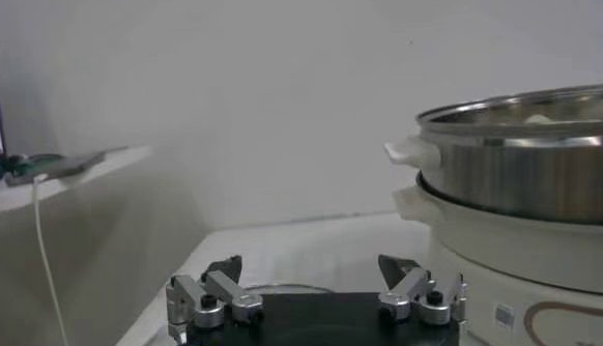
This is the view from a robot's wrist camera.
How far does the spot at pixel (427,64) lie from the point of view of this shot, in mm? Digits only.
644

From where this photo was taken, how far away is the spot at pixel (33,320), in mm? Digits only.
845

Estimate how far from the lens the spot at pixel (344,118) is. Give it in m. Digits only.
0.679

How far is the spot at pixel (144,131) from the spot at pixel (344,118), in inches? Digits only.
16.5

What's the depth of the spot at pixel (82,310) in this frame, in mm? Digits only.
825

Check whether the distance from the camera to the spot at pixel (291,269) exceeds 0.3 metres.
Yes.

